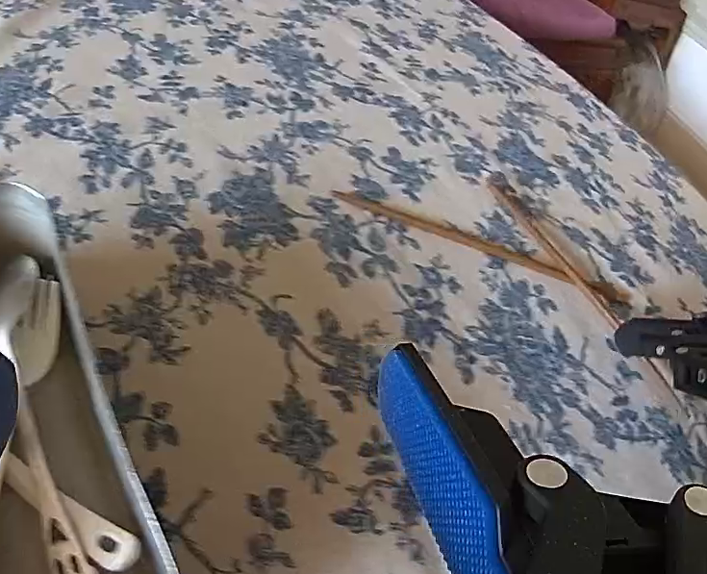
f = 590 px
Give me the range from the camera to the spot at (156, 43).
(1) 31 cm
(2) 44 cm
2
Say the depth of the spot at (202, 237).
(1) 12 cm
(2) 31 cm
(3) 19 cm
2
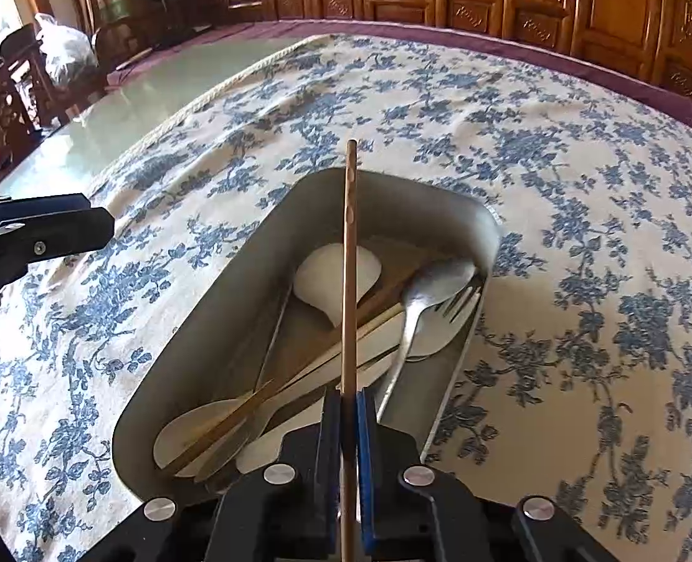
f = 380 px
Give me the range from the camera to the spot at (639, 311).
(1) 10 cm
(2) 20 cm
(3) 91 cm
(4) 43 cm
2
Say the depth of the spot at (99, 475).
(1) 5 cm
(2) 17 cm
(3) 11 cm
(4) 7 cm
2
